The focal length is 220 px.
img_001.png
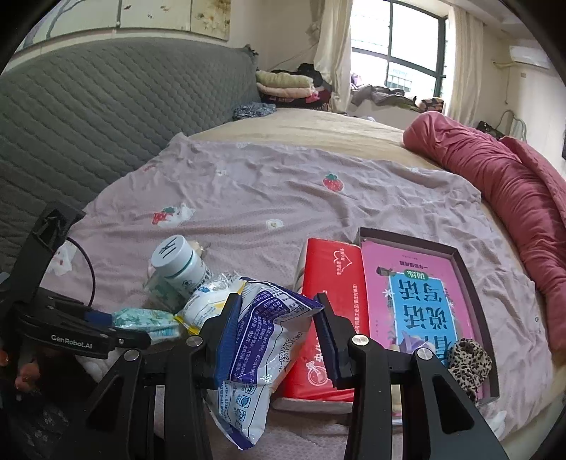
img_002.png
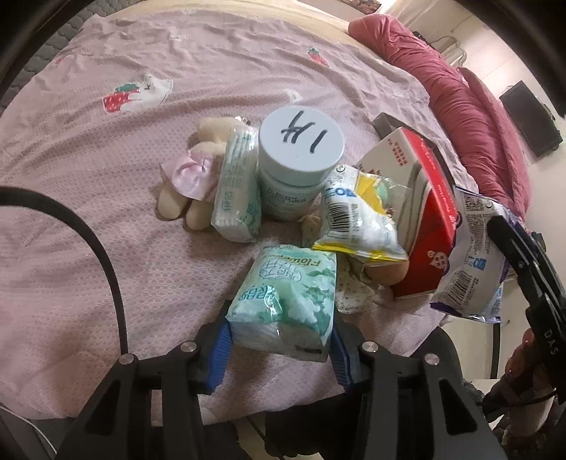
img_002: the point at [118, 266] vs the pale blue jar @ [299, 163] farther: point at [118, 266]
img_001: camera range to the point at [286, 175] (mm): 563
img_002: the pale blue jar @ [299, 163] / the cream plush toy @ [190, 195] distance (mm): 87
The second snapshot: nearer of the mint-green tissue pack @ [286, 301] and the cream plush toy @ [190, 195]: mint-green tissue pack
